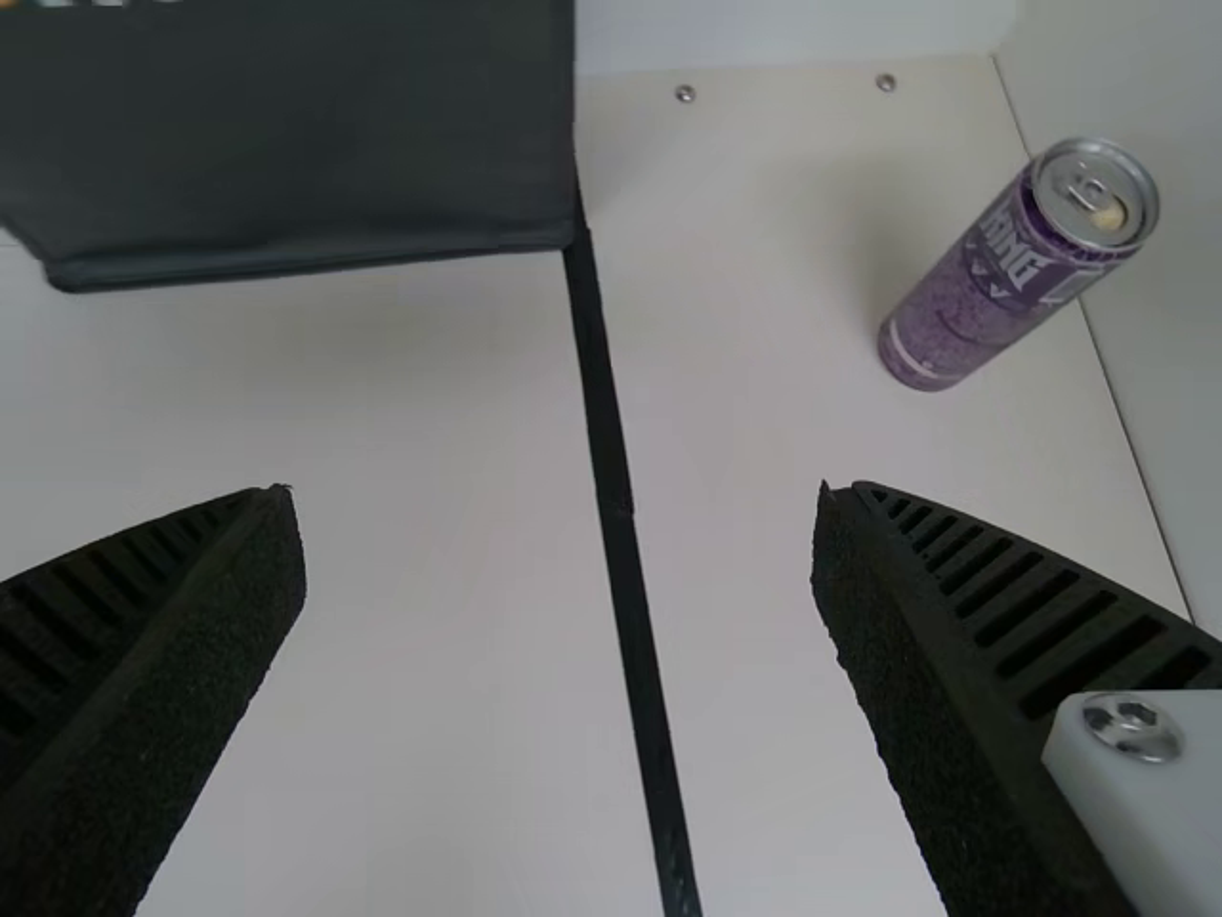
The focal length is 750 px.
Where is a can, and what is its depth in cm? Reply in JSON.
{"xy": [1075, 214], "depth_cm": 30.2}
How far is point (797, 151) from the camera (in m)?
0.484
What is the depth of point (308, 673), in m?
0.371
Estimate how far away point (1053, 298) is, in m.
0.333
